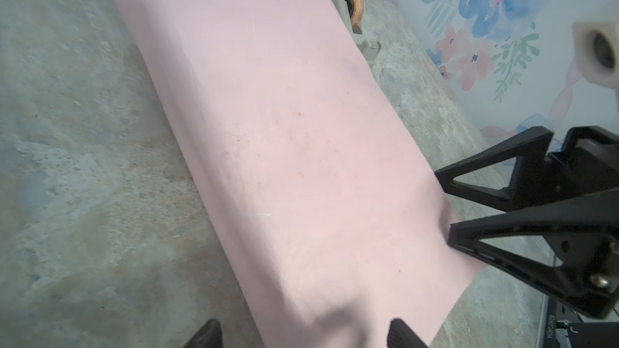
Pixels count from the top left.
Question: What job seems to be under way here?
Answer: handling or folding a cloth

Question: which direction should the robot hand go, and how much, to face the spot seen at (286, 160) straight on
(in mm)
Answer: left by 9 millimeters, up by 50 millimeters

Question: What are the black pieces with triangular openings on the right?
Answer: They are the fingers of a gripper.

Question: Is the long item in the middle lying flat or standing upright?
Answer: lying flat

